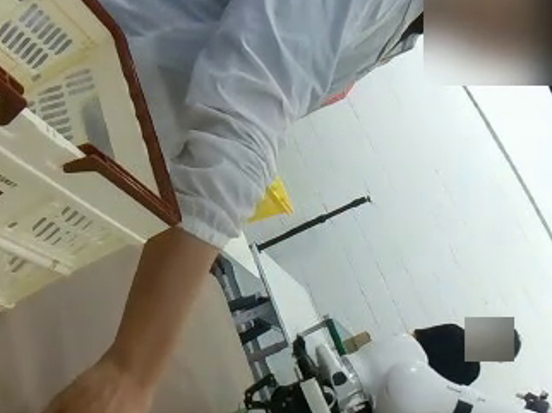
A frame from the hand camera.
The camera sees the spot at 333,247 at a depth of 481cm.
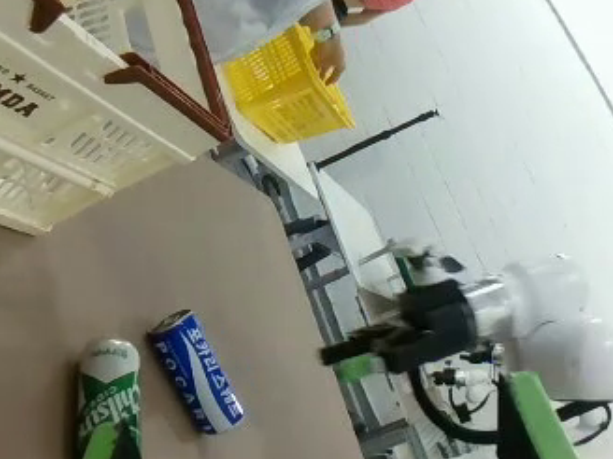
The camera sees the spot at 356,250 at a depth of 322cm.
